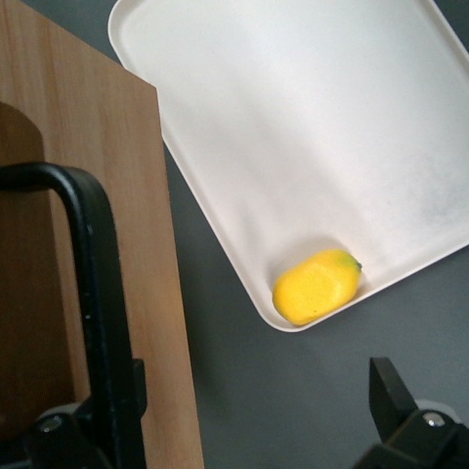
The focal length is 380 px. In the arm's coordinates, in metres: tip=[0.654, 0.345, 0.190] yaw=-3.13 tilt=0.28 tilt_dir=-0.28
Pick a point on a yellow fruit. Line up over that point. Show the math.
Yellow fruit: at (314, 288)
Spot straight below the gripper: (320, 290)
Offset right in the image ~ -0.005 m
Offset up in the image ~ 0.001 m
Image right, in the arm's axes = (cos(yaw), sin(yaw)) = (cos(-3.13), sin(-3.13)) = (-1.000, -0.012)
Image up, in the arm's axes = (-sin(yaw), cos(yaw)) = (0.012, -1.000)
Move = offset right * image right + offset up * image up = -0.005 * (-1.000, -0.012) + 0.001 * (0.012, -1.000) = (0.005, -0.001) m
Target = tip + move = (0.654, 0.345) + (0.005, -0.001) = (0.659, 0.344) m
Distance to move = sqrt(0.005**2 + (-0.001)**2) = 0.005 m
Lined up before moving (within 0.02 m)? 0.005 < 0.02, so yes
